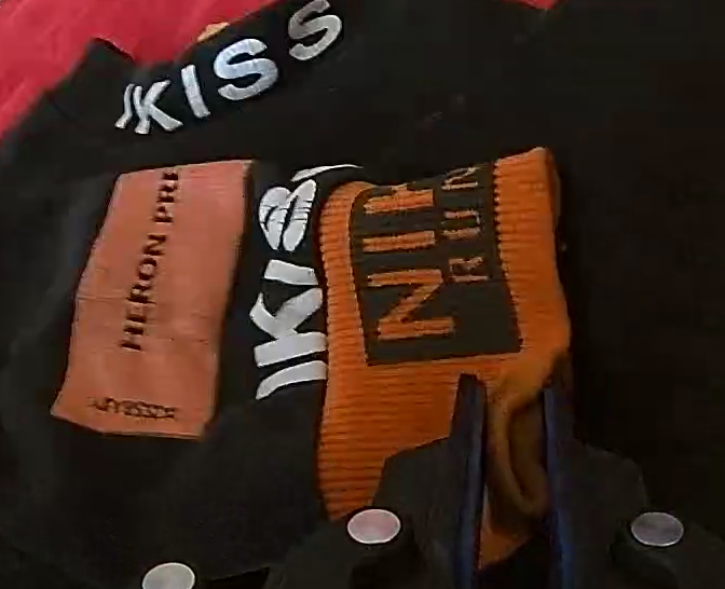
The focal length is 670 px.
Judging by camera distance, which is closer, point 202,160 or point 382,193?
point 382,193

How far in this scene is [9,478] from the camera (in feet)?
0.492

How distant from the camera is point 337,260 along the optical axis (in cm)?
13.6

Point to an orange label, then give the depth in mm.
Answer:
(153,304), 161 mm

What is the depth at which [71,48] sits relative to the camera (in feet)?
0.983

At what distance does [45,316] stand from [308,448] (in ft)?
0.295

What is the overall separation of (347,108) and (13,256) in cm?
11.0

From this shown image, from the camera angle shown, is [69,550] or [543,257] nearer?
[543,257]

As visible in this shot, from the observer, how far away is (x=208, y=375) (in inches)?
6.03

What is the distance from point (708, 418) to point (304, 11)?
0.163 metres

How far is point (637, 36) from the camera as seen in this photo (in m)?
0.131

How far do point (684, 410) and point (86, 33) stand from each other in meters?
0.317

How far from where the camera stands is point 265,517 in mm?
123

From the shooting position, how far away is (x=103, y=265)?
0.165 meters

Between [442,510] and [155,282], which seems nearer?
[442,510]

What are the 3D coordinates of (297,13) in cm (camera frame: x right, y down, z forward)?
(-2.3, -8.6, 19.4)

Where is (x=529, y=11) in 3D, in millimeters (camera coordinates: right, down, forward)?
(46, -82, 175)

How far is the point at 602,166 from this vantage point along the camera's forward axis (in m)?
0.126
